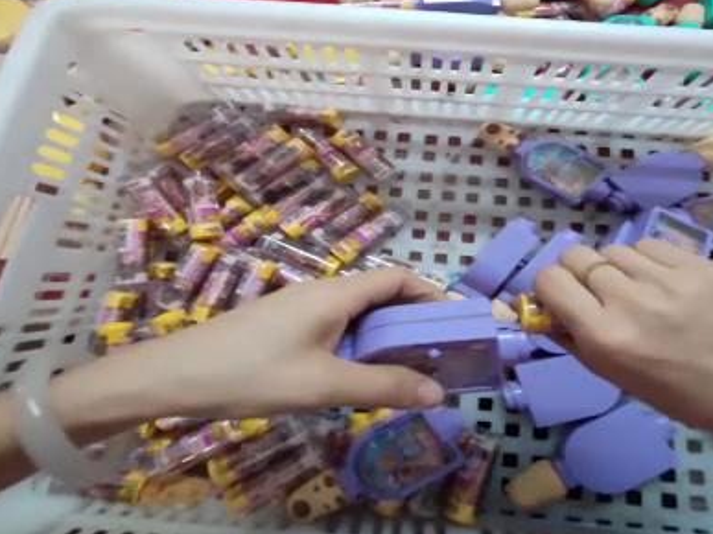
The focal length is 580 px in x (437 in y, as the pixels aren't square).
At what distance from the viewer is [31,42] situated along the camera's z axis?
0.314 metres

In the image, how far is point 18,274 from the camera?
1.246 feet

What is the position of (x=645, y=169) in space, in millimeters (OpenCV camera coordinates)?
(233, -99, 437)

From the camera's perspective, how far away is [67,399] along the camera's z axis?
25.2cm

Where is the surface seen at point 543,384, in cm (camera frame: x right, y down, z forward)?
(13.2, 10.3, 43.9)

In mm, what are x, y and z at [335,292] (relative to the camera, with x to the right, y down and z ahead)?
(-8, 12, 266)

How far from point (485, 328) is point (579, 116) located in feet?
0.919

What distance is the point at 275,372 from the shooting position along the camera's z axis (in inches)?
9.93

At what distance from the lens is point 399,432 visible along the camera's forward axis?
42.9 cm

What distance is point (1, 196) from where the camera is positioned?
0.348 meters

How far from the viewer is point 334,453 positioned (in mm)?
458

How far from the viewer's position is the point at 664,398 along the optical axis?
247 mm

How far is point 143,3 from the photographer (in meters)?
0.327
